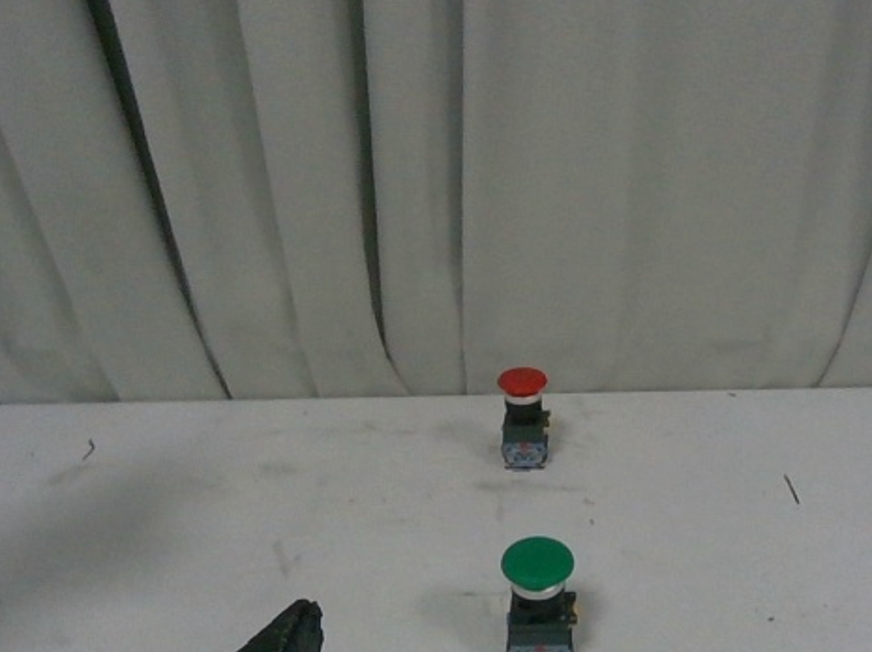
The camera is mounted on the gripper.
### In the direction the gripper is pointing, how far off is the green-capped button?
The remaining forward travel before the fingers are even with the green-capped button is 9.0 inches.

